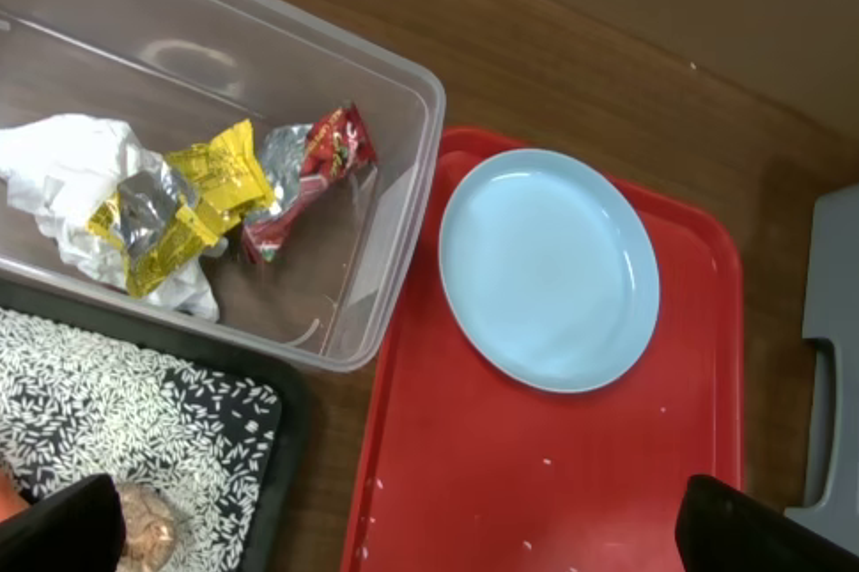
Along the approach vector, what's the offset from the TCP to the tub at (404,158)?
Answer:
28.8 centimeters
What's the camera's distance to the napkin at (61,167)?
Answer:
31.5 centimeters
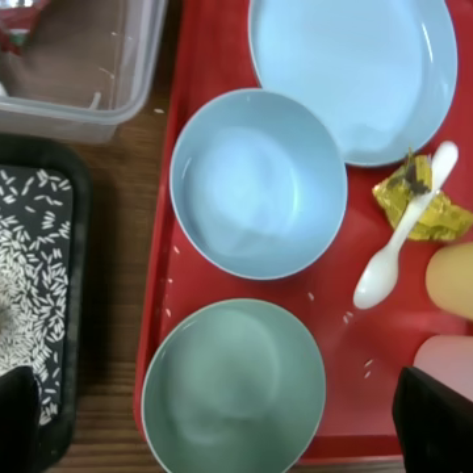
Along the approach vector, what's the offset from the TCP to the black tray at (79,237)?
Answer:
16.6 centimeters
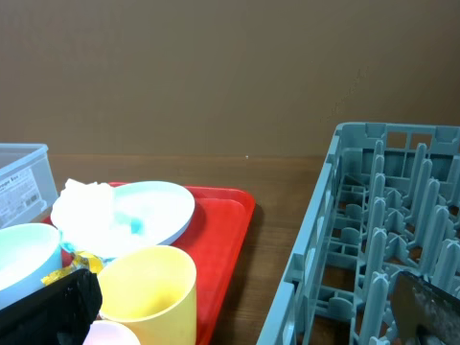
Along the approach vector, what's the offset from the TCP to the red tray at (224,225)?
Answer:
28.6 centimeters
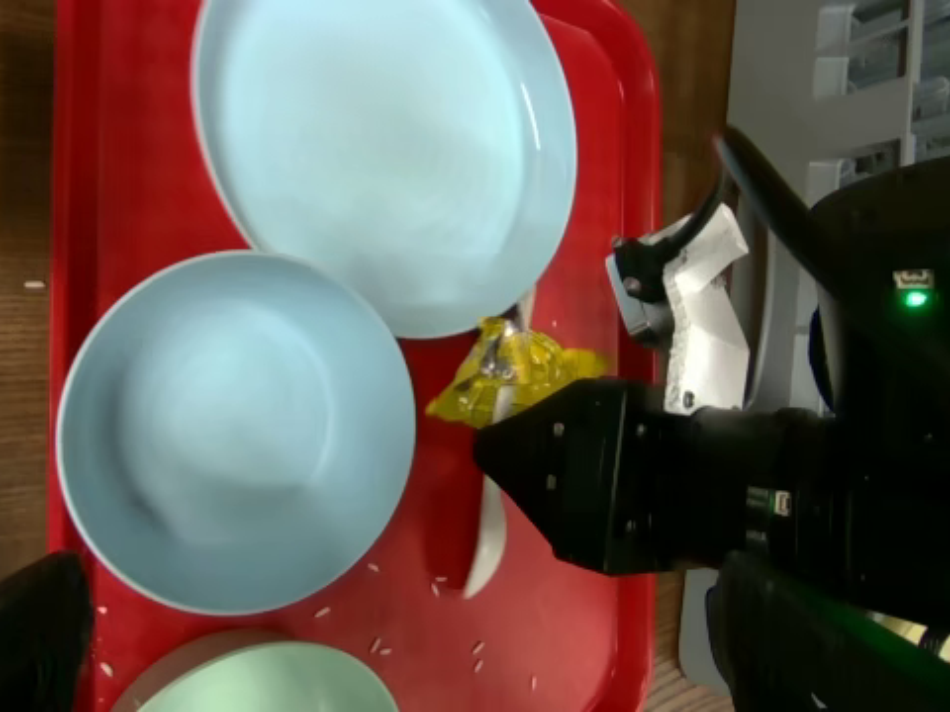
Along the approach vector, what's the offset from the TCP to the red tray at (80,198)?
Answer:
15.5 centimeters
